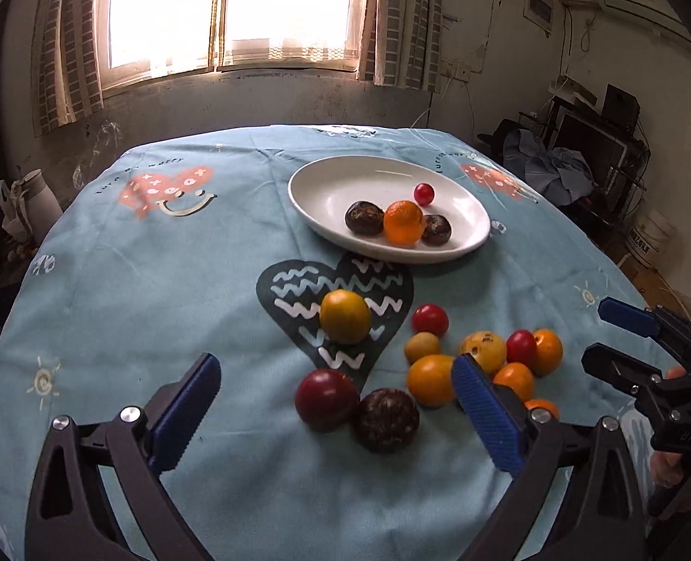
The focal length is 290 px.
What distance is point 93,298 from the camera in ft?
0.633

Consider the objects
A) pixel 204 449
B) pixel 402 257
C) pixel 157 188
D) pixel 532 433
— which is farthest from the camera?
pixel 157 188

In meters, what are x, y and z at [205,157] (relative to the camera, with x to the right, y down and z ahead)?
(-0.235, -0.208, 0.412)

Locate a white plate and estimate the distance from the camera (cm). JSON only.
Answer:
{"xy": [326, 183], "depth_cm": 38.0}

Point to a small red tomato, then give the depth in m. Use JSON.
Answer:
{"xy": [424, 193], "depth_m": 0.365}

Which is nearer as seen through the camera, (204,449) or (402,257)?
(204,449)

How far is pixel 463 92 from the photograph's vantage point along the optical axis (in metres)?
1.069

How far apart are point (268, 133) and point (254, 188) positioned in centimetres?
26.8

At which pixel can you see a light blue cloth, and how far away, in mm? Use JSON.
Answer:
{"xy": [148, 304], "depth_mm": 206}

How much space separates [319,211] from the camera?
0.328m

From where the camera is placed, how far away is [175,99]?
76.5cm

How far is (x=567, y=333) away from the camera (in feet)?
0.727

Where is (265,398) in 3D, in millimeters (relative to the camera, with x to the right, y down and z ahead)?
(-52, 78, 173)

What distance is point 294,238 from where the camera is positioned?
0.301 m

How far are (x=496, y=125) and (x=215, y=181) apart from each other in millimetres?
1464

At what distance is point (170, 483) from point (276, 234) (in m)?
0.257

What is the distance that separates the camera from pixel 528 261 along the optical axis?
12.24 inches

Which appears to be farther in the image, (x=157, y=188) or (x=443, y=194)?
(x=443, y=194)

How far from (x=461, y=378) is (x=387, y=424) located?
7.0 cm

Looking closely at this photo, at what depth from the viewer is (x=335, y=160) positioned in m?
0.405
